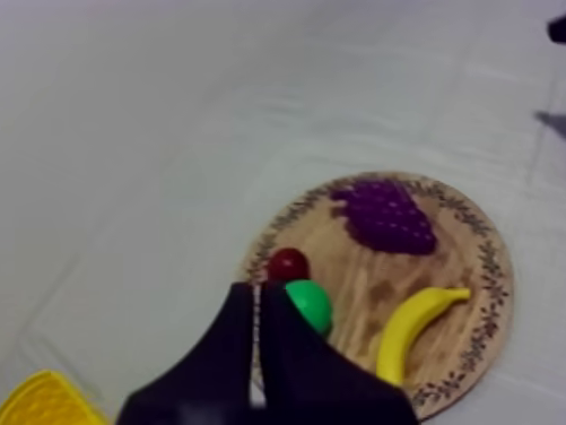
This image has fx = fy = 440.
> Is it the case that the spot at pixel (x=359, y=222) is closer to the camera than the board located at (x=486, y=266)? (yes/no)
no
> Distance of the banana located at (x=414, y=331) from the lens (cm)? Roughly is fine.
43 centimeters
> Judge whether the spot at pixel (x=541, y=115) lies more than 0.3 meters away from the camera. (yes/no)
yes
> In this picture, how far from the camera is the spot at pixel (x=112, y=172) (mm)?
686 millimeters
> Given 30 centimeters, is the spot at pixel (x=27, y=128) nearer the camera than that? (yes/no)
no
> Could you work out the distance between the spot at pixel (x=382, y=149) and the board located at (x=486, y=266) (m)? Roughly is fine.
0.24 meters
